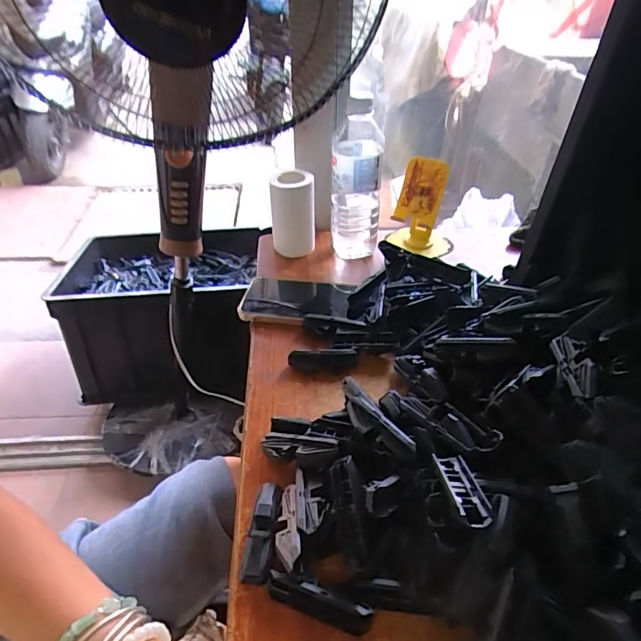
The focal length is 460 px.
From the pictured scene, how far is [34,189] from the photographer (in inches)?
91.32

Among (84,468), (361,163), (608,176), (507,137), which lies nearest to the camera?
(608,176)

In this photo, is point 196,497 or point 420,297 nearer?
point 196,497

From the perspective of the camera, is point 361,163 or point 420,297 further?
point 361,163

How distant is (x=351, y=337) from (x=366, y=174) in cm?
22.1

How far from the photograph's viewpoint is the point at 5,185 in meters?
2.311

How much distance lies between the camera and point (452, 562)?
0.289 m

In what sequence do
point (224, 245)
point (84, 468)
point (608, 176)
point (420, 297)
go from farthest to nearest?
point (224, 245)
point (84, 468)
point (420, 297)
point (608, 176)

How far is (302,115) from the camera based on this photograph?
59.0 cm

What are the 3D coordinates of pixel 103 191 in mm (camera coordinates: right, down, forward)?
(-1043, -619, 2188)

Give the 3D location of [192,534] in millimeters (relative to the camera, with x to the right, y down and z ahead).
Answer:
(-117, 195, 415)

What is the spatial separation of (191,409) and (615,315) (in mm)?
973

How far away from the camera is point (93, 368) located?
3.643 ft

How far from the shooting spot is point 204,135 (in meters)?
0.584

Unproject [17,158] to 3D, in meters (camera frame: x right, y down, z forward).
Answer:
(-1.562, -0.834, 2.344)

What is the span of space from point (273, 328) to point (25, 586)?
334 millimetres

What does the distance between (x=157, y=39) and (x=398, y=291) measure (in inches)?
14.37

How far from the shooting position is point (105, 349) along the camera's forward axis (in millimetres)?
1086

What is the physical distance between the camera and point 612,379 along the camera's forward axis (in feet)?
1.016

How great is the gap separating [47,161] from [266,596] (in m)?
2.602

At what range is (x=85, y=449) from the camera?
41.88 inches

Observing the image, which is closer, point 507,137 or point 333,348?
point 333,348

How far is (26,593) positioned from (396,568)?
22.9 cm
